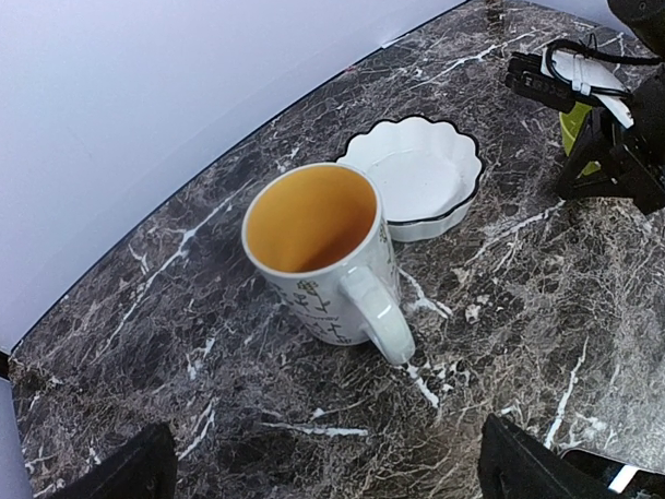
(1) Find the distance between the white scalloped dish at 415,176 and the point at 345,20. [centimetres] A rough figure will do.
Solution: ~33 cm
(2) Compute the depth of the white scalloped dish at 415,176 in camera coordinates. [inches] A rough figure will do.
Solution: ~14 in
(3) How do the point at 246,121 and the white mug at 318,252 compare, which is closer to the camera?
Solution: the white mug at 318,252
